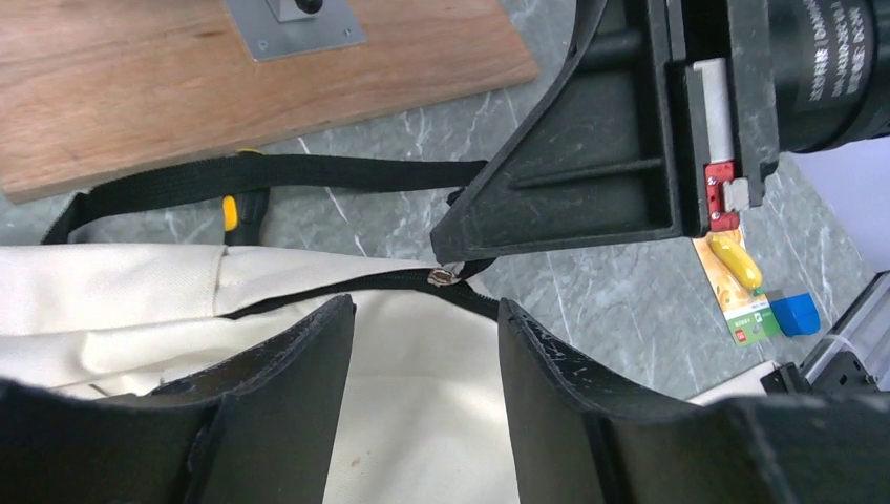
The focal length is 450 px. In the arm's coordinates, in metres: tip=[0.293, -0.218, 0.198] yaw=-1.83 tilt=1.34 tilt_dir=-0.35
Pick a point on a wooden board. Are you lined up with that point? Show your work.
Wooden board: at (138, 91)
Spot straight below the gripper: (339, 386)
Offset right in the picture: about -0.163 m
Offset up in the picture: about 0.184 m
Picture right, in the arm's axes = (cos(yaw), sin(yaw)) = (cos(-1.83), sin(-1.83)) = (-0.256, -0.967)
Picture up, in the arm's axes = (-sin(yaw), cos(yaw)) = (0.967, -0.256)
Move = offset right * picture right + offset up * picture up = -0.163 * (-0.256, -0.967) + 0.184 * (0.967, -0.256) = (0.220, 0.111) m
New position = tip + move = (0.293, -0.218) + (0.220, 0.111) = (0.513, -0.107) m
Length of the move = sqrt(0.220^2 + 0.111^2) = 0.246 m
Lined up (within 0.02 m)? 0.246 >= 0.02, so no
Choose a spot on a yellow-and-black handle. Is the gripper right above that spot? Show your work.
Yellow-and-black handle: at (246, 207)
Spot straight below the gripper: (339, 386)
Offset right in the picture: about -0.077 m
Offset up in the picture: about 0.106 m
Picture right, in the arm's axes = (cos(yaw), sin(yaw)) = (cos(-1.83), sin(-1.83)) = (-0.256, -0.967)
Picture up, in the arm's axes = (-sin(yaw), cos(yaw)) = (0.967, -0.256)
Move = offset right * picture right + offset up * picture up = -0.077 * (-0.256, -0.967) + 0.106 * (0.967, -0.256) = (0.122, 0.047) m
New position = tip + move = (0.293, -0.218) + (0.122, 0.047) = (0.415, -0.171) m
Length of the move = sqrt(0.122^2 + 0.047^2) = 0.131 m
Lined up (within 0.02 m)? 0.131 >= 0.02, so no
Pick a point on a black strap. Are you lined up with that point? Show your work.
Black strap: at (190, 183)
Spot straight below the gripper: (339, 386)
Offset right in the picture: about -0.112 m
Offset up in the picture: about 0.115 m
Picture right, in the arm's axes = (cos(yaw), sin(yaw)) = (cos(-1.83), sin(-1.83)) = (-0.256, -0.967)
Picture up, in the arm's axes = (-sin(yaw), cos(yaw)) = (0.967, -0.256)
Move = offset right * picture right + offset up * picture up = -0.112 * (-0.256, -0.967) + 0.115 * (0.967, -0.256) = (0.140, 0.079) m
New position = tip + move = (0.293, -0.218) + (0.140, 0.079) = (0.433, -0.139) m
Length of the move = sqrt(0.140^2 + 0.079^2) = 0.161 m
Lined up (within 0.02 m)? 0.161 >= 0.02, so no
